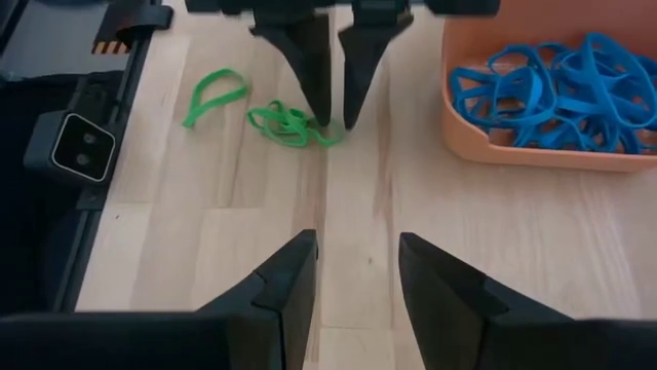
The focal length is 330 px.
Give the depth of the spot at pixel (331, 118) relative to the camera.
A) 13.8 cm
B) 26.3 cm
B) 26.3 cm

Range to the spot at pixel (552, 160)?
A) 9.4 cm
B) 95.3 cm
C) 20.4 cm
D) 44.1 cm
C) 20.4 cm

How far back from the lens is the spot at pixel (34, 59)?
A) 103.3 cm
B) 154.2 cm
B) 154.2 cm

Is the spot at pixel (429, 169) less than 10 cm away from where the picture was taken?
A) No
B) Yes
A) No

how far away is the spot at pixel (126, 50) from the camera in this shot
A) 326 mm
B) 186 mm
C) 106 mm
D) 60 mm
A) 326 mm

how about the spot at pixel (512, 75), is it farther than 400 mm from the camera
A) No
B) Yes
A) No

